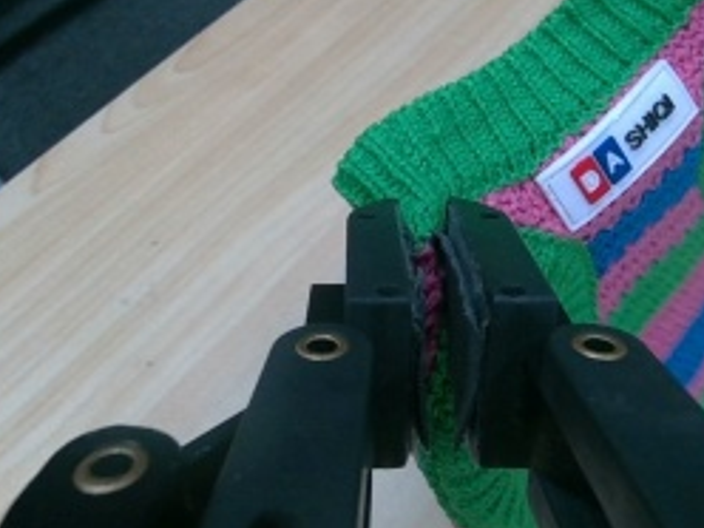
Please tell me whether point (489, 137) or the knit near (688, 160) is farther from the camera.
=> the knit near (688, 160)
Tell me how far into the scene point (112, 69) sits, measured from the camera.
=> around 124.7 cm
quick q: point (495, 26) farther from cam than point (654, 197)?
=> yep
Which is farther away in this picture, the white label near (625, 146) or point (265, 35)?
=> point (265, 35)
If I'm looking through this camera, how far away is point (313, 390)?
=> around 6.4 cm
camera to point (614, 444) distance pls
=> around 5.3 cm
